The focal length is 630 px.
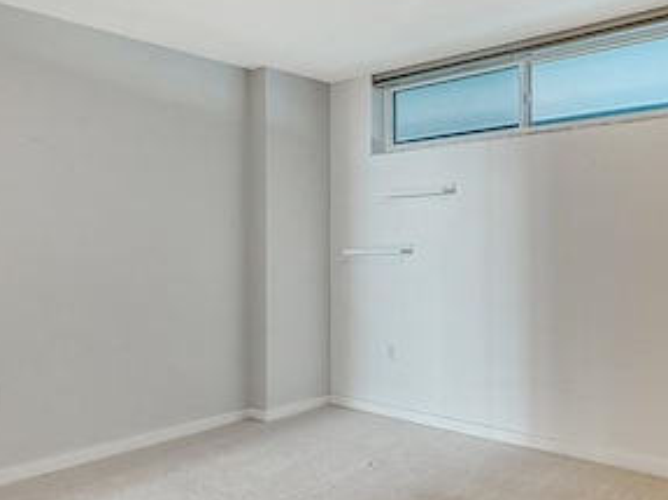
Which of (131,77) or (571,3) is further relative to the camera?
(131,77)

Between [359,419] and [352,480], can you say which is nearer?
[352,480]

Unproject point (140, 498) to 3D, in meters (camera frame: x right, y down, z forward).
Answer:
(-0.83, 1.13, 3.09)

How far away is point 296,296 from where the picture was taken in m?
4.42

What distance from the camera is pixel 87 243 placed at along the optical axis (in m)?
3.71

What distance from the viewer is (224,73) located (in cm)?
425

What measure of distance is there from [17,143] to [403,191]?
206 cm

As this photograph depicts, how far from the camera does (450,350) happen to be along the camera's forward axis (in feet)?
12.5

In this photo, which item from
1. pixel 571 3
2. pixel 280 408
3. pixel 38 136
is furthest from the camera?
pixel 280 408

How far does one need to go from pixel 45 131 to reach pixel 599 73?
2.88 metres

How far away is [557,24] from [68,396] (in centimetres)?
321

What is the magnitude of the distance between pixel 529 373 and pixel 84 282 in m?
2.44

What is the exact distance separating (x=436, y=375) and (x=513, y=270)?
34.9 inches

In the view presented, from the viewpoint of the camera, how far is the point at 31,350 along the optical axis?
353 cm

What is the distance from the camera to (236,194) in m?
4.32

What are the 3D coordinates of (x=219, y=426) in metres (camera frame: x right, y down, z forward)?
(-0.66, 1.11, 4.18)

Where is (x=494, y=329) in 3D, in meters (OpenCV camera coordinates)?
(0.95, 0.46, 3.57)

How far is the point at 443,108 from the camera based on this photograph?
403 cm

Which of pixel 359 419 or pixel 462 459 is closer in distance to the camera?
pixel 462 459

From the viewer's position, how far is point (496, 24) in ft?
10.5

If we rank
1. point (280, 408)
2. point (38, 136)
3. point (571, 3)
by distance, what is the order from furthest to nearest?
point (280, 408)
point (38, 136)
point (571, 3)

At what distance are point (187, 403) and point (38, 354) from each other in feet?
2.92

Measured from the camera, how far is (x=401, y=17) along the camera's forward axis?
3198 mm
